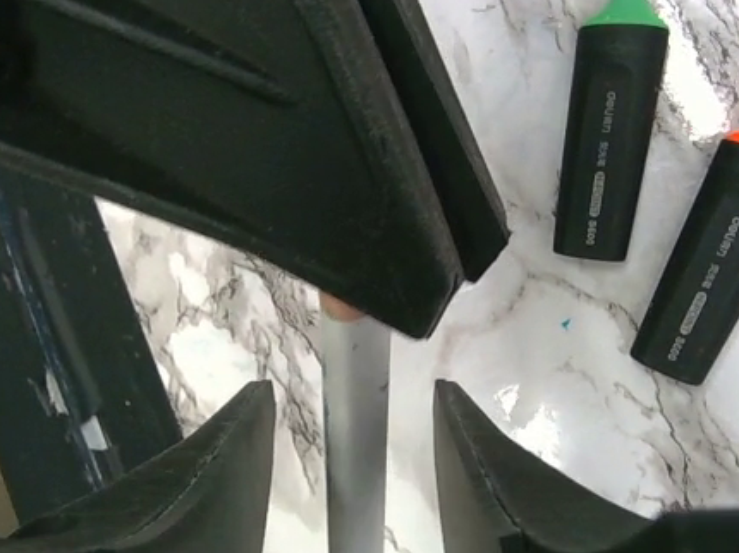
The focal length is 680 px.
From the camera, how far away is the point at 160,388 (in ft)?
1.02

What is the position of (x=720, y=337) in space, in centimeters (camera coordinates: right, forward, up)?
(10.8, 20.3, -1.9)

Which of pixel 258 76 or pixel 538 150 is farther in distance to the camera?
pixel 538 150

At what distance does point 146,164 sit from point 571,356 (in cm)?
17.4

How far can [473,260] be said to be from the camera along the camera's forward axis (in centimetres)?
10.3

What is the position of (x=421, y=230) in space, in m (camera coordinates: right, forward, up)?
(0.007, 0.091, 0.006)

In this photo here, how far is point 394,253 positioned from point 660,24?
160 millimetres

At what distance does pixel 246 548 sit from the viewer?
0.352 ft

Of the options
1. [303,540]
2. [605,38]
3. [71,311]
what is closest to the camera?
[605,38]

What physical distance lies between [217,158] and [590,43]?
15.9 cm

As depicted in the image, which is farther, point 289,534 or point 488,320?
point 289,534

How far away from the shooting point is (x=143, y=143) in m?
0.10

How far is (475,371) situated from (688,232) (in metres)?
0.09

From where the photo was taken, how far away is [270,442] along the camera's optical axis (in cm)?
13.2

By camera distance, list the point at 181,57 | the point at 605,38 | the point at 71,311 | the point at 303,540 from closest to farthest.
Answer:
the point at 181,57, the point at 605,38, the point at 303,540, the point at 71,311

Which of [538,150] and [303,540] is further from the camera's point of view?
[303,540]

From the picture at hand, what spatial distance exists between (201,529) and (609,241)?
6.74 inches

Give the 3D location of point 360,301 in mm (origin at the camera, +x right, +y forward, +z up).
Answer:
(-1, 99, -4)

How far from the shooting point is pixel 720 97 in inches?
8.36

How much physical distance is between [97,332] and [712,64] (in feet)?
0.92

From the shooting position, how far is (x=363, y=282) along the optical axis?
9.7 centimetres

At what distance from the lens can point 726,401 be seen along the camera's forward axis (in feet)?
0.70

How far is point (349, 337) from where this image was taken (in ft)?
0.37
